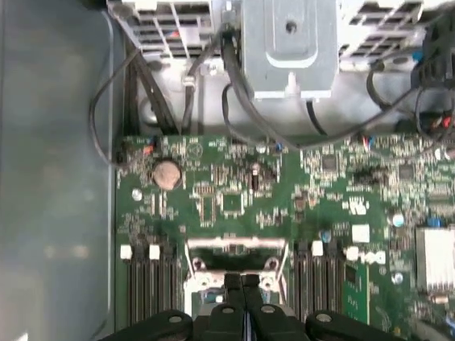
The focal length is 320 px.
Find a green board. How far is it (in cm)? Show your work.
Location: (339, 191)
Opposite edges: (116, 236), (414, 236)
Apparent size = 414 − 116 = 298 px
Physical size ≈ 22.4 cm
Distance = focal length × physical size ÷ apparent size = 320 × 22.4 ÷ 298 = 24.1 cm
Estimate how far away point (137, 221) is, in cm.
24.1
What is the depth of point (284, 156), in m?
0.242
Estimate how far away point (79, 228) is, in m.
0.190
